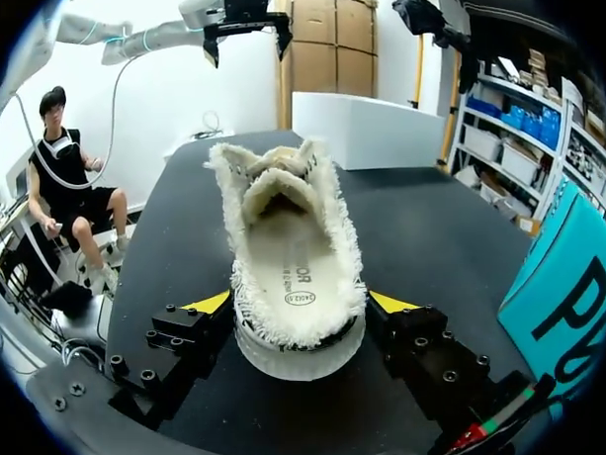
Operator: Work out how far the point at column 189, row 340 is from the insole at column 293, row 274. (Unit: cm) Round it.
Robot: The distance is about 7 cm.
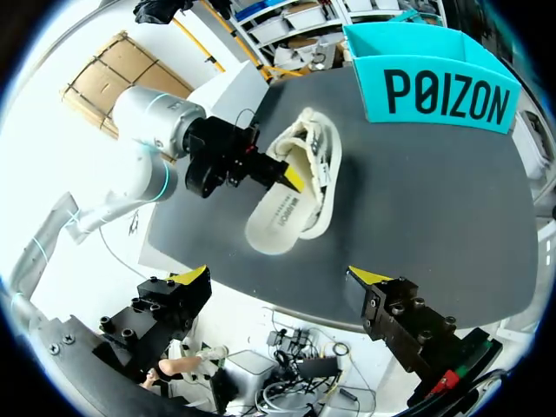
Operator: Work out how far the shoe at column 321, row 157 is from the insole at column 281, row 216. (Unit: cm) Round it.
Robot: The distance is about 12 cm.
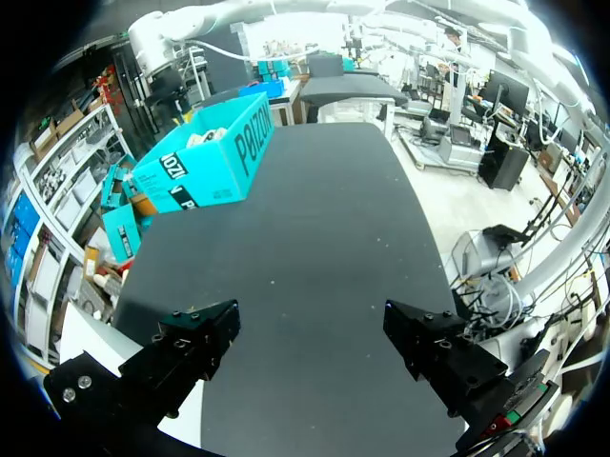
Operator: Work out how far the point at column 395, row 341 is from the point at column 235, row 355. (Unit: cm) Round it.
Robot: The distance is about 24 cm.
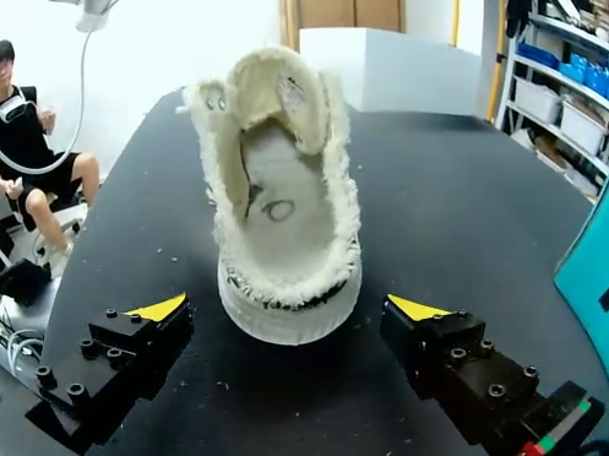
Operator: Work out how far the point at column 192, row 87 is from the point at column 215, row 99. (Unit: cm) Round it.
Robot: The distance is about 2 cm.
